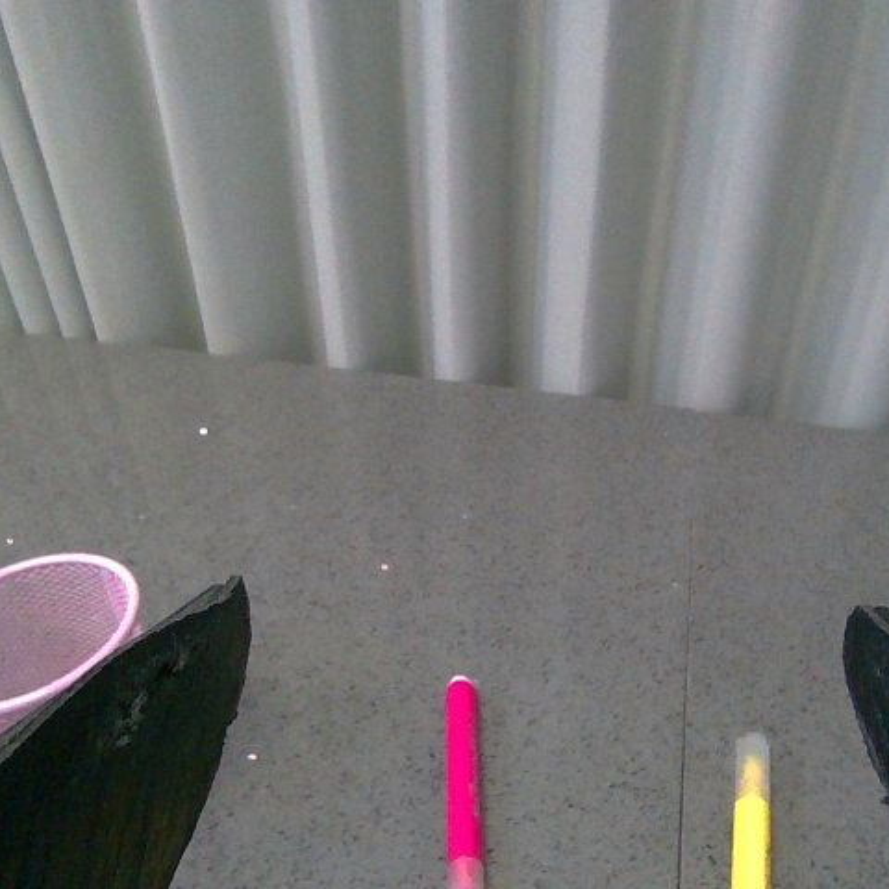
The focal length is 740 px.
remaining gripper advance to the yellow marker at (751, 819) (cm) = 12.3
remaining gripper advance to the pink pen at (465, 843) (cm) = 11.3
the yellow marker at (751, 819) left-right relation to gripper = right
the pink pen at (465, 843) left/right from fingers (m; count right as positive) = -0.018
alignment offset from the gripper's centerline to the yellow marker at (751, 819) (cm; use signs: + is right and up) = (10.7, -23.1)
